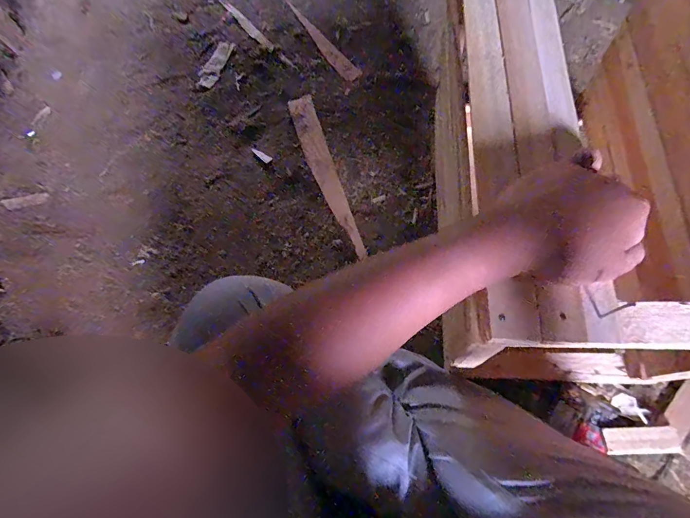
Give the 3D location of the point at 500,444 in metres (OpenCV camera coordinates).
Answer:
(0.174, 0.208, 0.418)

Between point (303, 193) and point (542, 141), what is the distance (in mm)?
498

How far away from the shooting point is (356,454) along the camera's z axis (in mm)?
435

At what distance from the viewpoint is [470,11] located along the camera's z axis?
1.373ft

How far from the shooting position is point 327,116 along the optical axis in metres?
0.830

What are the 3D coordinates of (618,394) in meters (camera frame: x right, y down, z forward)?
(0.422, 0.208, 0.576)

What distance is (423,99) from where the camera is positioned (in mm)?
792

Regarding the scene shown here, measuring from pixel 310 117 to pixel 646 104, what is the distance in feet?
1.933

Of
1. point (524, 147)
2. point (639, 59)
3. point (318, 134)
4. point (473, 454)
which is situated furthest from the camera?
point (318, 134)

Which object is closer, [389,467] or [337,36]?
[389,467]

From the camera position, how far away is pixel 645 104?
1.711ft

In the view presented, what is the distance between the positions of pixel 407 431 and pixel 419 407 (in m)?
0.045

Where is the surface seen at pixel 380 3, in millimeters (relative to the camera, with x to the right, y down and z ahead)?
(84, -606, 886)

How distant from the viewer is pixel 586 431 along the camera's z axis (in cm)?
57.0

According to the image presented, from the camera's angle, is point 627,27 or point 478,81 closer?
point 478,81

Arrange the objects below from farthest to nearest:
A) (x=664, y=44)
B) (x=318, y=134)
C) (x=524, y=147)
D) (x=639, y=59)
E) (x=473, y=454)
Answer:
1. (x=318, y=134)
2. (x=639, y=59)
3. (x=664, y=44)
4. (x=473, y=454)
5. (x=524, y=147)

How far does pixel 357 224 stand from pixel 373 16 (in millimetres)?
523

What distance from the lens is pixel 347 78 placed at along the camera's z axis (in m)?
0.859

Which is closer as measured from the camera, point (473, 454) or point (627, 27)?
point (473, 454)

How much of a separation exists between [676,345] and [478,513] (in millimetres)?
257

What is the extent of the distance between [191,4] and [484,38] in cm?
86.0

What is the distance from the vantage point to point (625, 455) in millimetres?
551

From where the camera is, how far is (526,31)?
40.7 centimetres
